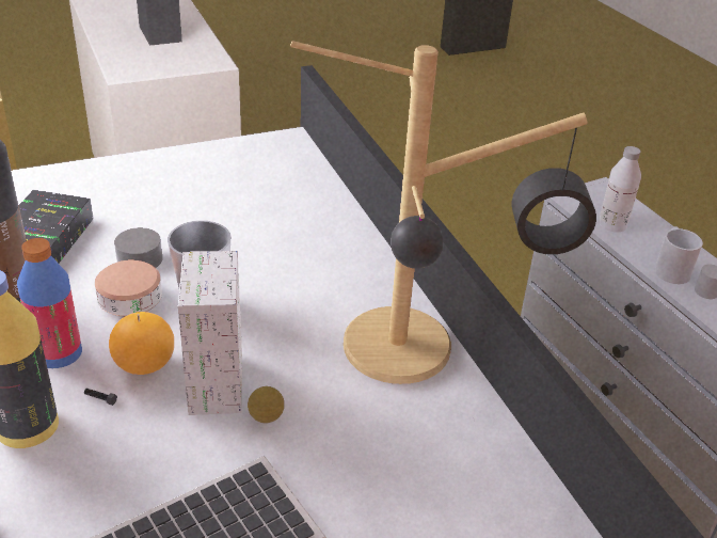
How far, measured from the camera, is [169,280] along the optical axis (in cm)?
126.7

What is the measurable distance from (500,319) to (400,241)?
0.204m

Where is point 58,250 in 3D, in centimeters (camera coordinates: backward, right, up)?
(-127.4, -41.9, 2.6)

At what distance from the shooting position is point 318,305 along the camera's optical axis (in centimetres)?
123.8

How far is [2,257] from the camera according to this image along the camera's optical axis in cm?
111.6

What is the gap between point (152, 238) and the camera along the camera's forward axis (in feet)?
4.216

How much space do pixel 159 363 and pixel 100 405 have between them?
0.082 meters

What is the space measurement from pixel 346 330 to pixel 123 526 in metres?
0.385

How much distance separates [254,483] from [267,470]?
22mm

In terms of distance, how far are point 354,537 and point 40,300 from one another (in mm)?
452

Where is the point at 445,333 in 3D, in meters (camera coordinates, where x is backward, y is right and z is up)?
(-1.183, 0.115, -0.085)

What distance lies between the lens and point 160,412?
42.14 inches

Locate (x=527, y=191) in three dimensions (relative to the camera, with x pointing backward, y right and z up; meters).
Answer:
(-1.059, 0.201, 0.092)

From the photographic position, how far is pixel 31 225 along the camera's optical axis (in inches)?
50.72

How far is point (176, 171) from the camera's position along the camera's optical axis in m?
1.492

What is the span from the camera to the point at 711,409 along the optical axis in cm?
158.4

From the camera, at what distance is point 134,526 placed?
0.923 m
